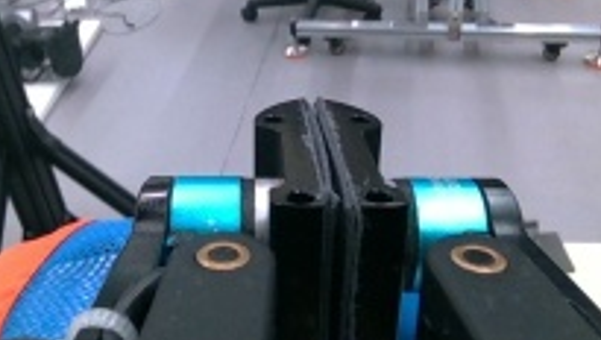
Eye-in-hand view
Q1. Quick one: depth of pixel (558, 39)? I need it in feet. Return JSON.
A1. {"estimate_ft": 6.4}

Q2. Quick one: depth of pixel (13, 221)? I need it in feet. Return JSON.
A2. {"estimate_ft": 4.9}

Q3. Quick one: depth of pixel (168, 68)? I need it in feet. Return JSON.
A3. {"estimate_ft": 6.6}

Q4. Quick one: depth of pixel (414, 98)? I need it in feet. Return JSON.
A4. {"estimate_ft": 6.0}

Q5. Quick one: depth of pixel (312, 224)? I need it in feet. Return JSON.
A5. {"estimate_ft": 0.3}

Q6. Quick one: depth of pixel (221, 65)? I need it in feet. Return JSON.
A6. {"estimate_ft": 6.6}

